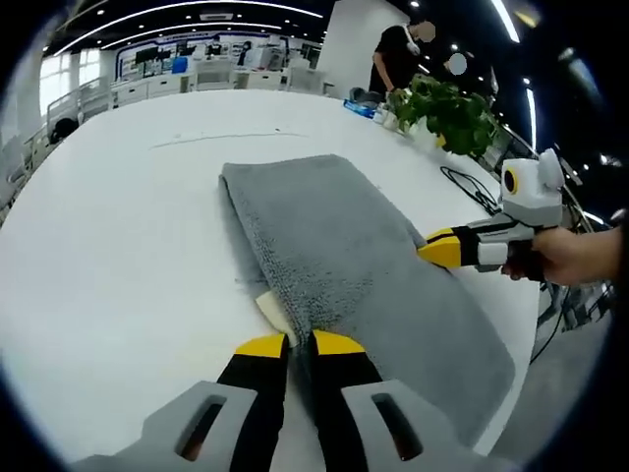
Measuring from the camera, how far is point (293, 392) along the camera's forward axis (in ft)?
0.328

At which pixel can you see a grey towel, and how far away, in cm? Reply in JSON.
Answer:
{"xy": [343, 256], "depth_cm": 15.4}

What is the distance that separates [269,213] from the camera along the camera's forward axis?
16.8cm

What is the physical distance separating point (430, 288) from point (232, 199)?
19.7 centimetres

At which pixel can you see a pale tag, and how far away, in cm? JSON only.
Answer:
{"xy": [272, 308], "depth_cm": 12.5}

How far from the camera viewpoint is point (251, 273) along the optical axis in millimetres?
152

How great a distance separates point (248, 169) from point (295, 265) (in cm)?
12.7

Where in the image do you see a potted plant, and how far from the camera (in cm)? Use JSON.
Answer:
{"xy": [448, 109], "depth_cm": 42.2}

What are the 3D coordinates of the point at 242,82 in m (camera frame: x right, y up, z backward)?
(-0.805, 1.914, -1.910)

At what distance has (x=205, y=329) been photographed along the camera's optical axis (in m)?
0.114

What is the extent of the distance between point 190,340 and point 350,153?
0.372 metres

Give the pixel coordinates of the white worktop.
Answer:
[118, 226]

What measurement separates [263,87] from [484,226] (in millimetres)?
2697

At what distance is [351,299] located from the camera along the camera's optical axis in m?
0.133

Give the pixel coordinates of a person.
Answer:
(398,55)

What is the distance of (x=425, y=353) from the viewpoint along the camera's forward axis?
4.56 inches

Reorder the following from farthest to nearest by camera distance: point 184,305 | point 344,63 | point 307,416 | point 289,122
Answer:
point 344,63, point 289,122, point 184,305, point 307,416

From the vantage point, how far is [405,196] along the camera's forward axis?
30.1 cm

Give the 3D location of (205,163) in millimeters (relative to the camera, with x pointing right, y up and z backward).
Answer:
(-136, 101, -240)

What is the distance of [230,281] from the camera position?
143mm

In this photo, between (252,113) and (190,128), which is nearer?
(190,128)

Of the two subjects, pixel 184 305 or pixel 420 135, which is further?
pixel 420 135
